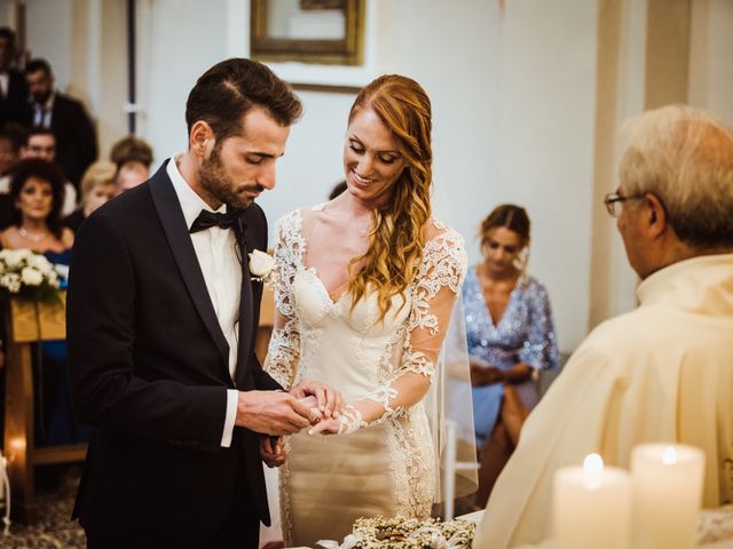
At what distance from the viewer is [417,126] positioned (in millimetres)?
2615

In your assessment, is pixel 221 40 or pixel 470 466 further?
pixel 221 40

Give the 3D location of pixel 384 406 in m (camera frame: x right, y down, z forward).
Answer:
(0.05, 0.35, 2.60)

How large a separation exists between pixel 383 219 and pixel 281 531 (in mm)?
961

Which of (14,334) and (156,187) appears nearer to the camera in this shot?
(156,187)

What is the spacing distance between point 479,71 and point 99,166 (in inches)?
106

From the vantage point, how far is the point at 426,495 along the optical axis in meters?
2.77

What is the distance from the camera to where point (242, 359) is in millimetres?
2193

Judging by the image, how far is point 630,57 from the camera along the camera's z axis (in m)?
5.14

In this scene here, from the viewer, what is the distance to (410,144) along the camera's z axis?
2.60 metres

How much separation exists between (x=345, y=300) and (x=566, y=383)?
110 centimetres

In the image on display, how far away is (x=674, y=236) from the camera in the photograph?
1724 millimetres

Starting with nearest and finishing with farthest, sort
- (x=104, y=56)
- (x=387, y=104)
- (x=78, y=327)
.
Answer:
(x=78, y=327)
(x=387, y=104)
(x=104, y=56)

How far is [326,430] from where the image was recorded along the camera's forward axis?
237 cm

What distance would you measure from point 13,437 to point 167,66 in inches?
147

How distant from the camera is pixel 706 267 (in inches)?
67.2

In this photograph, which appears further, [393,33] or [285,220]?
[393,33]

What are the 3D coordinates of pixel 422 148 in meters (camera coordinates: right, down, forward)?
(0.15, -0.34, 2.63)

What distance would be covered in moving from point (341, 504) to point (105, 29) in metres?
6.96

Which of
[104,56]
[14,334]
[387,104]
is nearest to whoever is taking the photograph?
[387,104]

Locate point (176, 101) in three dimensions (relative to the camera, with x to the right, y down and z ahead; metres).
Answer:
(-1.48, -1.35, 7.59)

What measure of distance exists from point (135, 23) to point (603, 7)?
468cm

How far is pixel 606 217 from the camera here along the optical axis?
535cm
